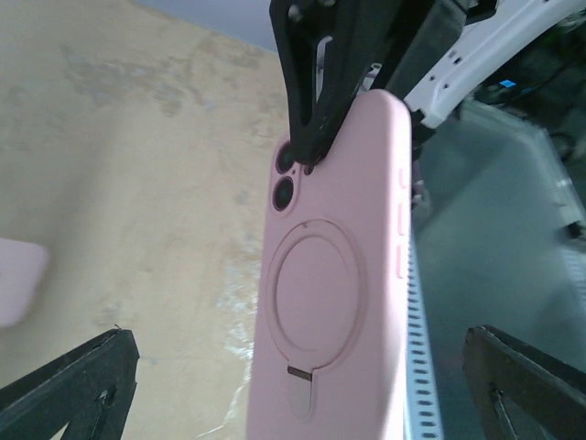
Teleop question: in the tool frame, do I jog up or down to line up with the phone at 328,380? down
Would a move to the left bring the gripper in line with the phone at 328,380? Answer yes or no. no
